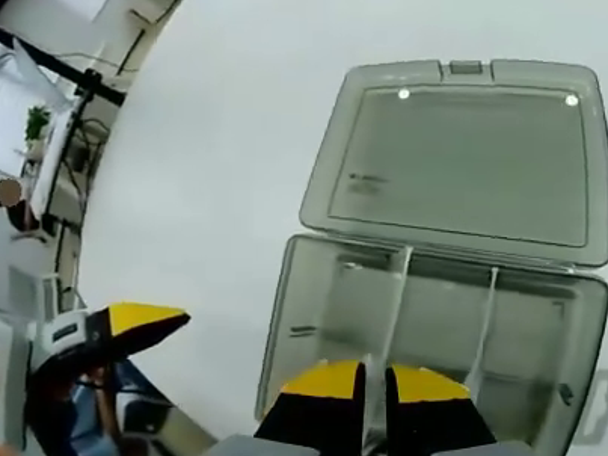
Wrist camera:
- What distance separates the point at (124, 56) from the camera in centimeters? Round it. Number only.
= 372
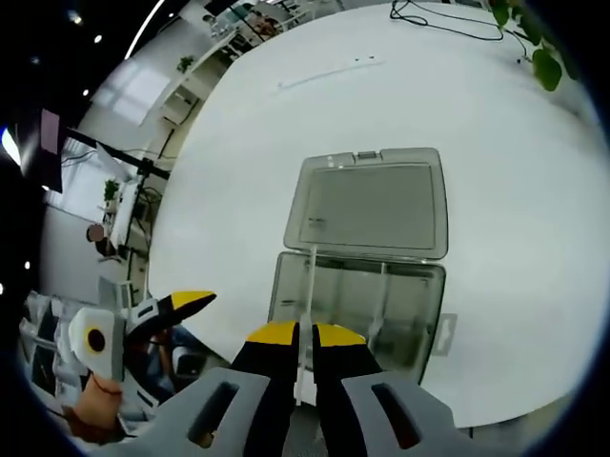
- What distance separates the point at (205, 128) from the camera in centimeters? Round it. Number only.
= 55
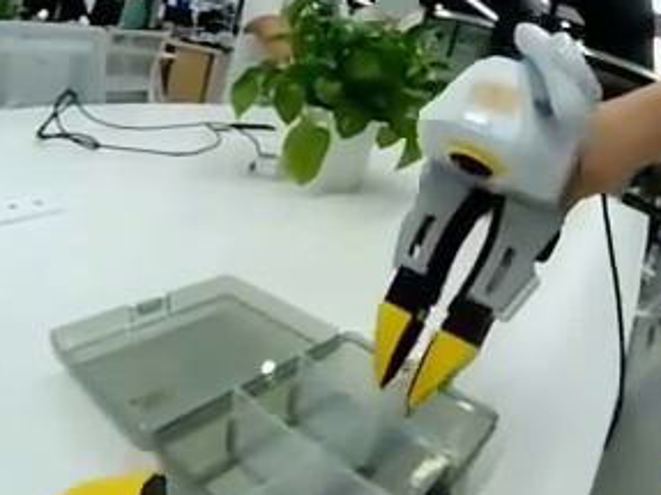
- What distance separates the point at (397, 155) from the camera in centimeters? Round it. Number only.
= 120
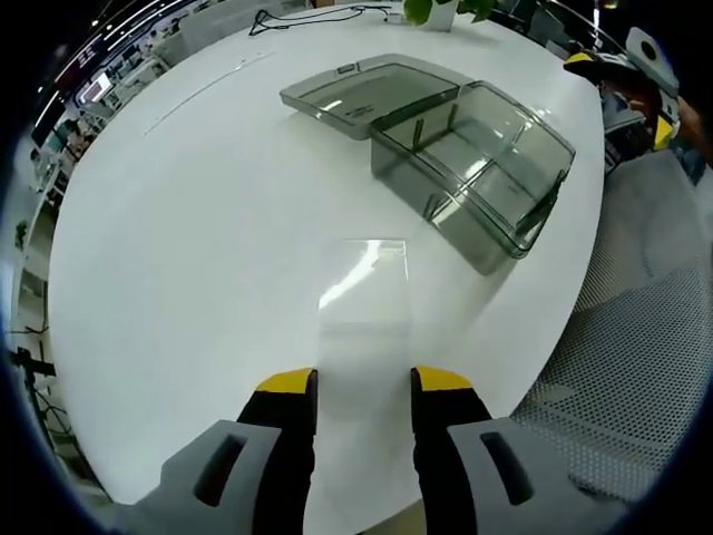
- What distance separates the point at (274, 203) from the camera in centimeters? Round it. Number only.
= 16
